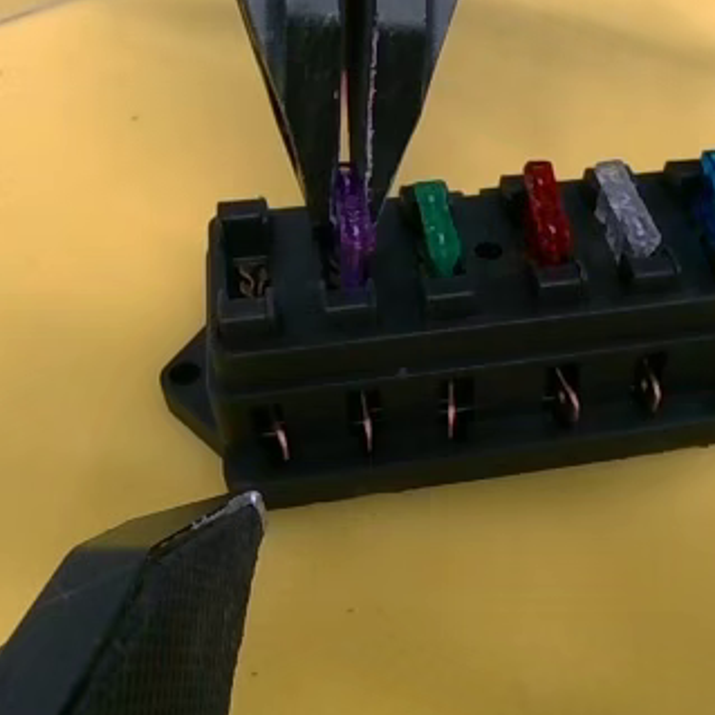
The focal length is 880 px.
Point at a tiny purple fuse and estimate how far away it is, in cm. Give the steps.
Location: (353, 223)
Endpoints: (345, 164), (361, 286)
Size in pixels = sqrt((361 - 345)**2 + (286 - 164)**2) = 123 px
Actual size ~ 2.0 cm
Depth = focal length * actual size / size in pixels = 880 * 2.0 / 123 = 14.3 cm
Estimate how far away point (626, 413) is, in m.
0.154
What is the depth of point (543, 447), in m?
0.149
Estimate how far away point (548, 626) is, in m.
0.140
